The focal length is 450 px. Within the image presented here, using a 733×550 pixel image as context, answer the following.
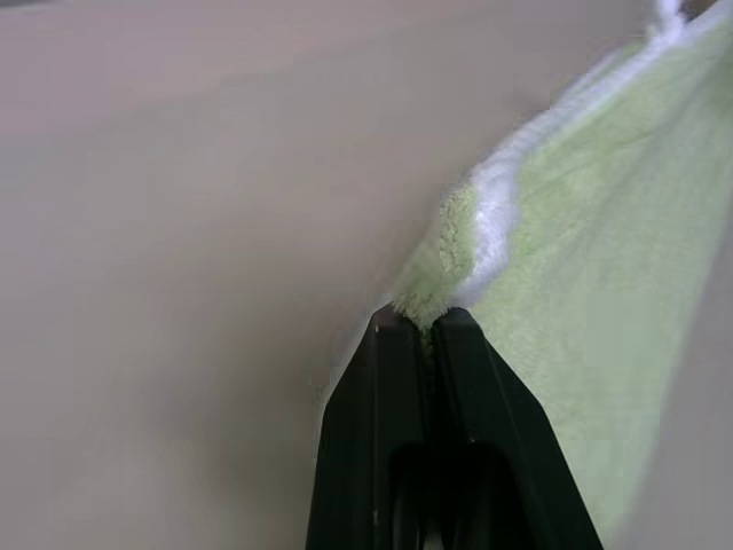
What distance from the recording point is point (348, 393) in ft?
0.229

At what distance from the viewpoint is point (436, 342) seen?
75 millimetres

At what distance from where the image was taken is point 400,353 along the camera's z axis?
71mm

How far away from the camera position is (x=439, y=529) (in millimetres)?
69

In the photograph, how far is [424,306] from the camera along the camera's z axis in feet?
0.276

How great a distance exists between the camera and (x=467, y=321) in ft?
0.259

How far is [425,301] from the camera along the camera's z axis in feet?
0.278

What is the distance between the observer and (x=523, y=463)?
0.193 feet

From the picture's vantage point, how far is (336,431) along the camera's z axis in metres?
0.064
